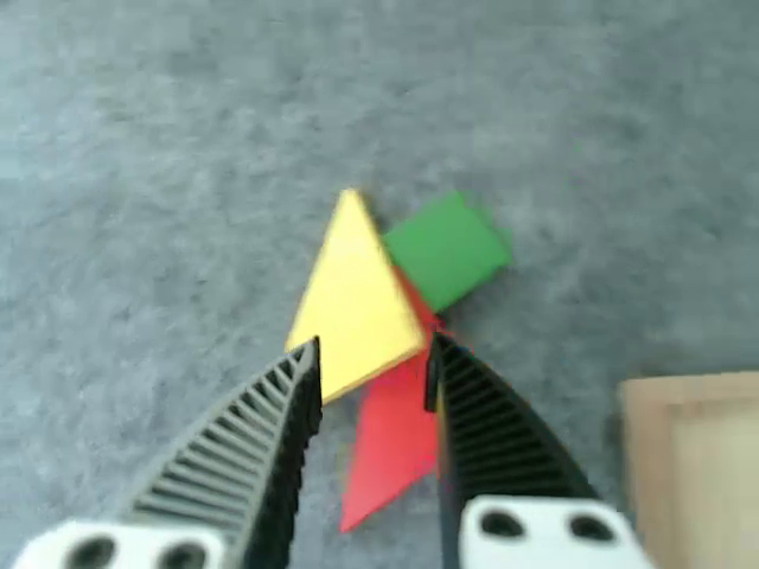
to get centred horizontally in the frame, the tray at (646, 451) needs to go left.
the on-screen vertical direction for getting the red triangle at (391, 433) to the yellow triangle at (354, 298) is up
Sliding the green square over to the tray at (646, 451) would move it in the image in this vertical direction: down.
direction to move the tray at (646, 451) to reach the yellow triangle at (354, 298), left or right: left
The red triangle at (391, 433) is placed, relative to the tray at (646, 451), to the left in this shot.
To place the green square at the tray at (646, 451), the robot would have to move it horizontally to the right in the image.
